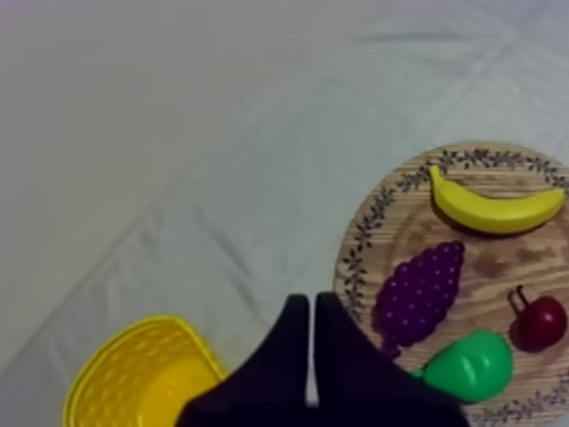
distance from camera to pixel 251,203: 55.0 cm.
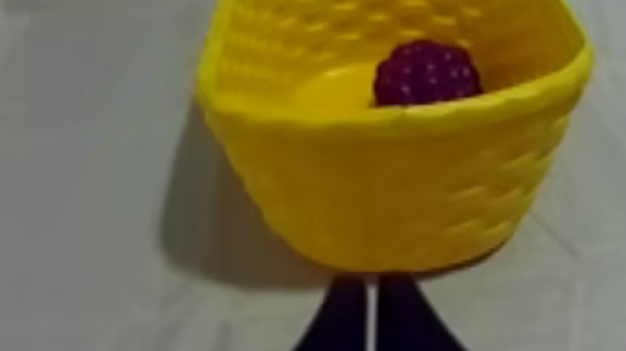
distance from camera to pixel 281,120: 29.7 cm.
